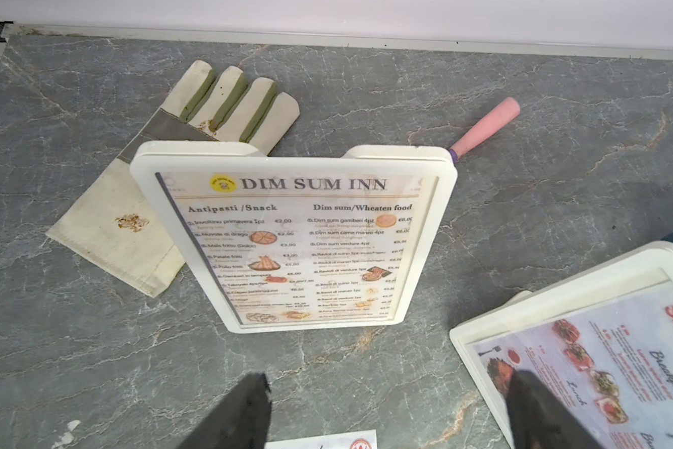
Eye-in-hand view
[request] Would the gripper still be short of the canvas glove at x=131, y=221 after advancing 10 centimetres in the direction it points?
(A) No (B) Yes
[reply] (B) Yes
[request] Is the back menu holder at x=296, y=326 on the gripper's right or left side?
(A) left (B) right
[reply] (A) left
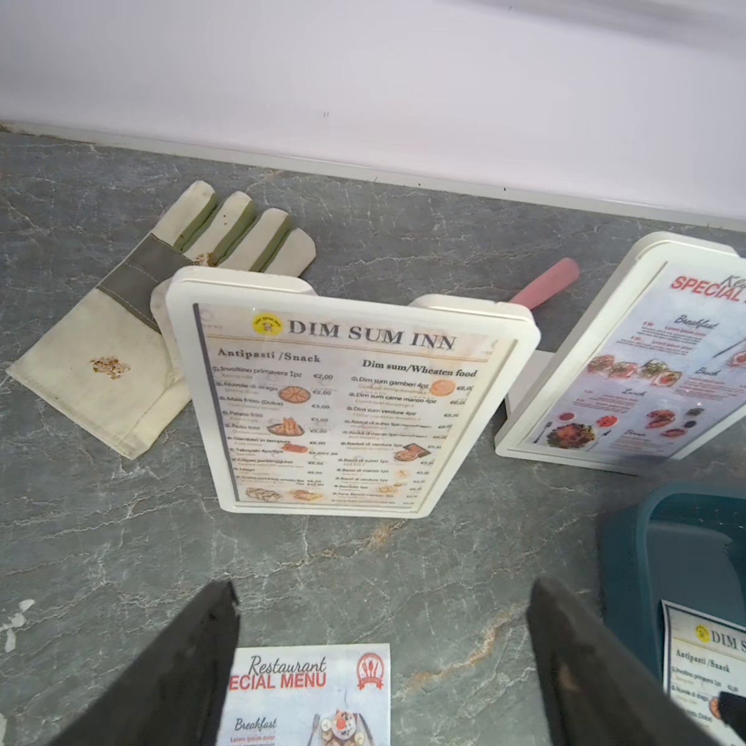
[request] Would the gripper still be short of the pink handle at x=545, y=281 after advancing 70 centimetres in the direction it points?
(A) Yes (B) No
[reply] (B) No
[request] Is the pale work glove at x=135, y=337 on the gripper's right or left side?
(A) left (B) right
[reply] (A) left
